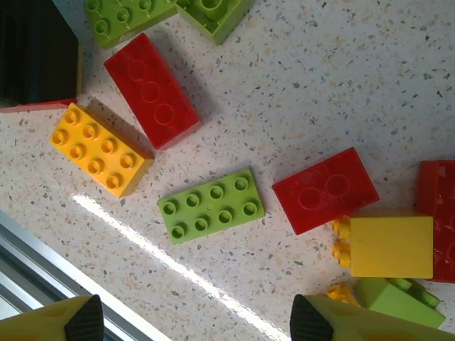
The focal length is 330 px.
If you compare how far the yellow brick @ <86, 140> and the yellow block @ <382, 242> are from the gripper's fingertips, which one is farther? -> the yellow brick
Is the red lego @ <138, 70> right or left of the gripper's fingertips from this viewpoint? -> left
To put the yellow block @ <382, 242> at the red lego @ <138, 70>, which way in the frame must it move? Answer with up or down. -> up
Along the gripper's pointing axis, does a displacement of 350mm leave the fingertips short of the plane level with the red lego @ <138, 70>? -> no
